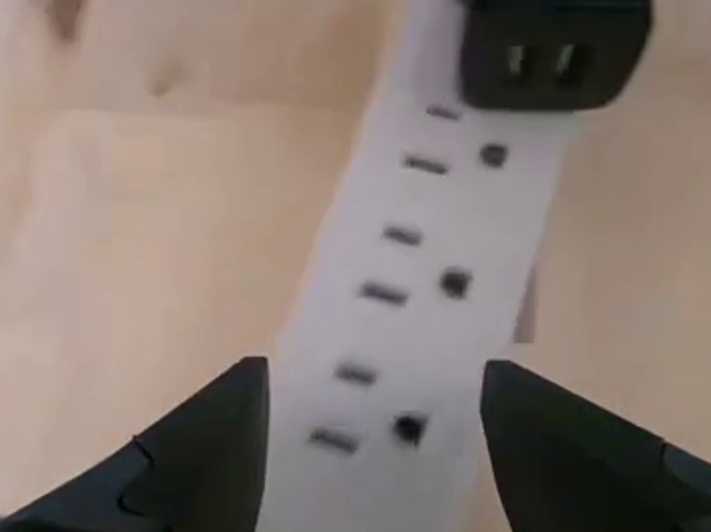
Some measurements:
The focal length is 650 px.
tool tip to the white power strip at [429, 295] (meters): 0.04
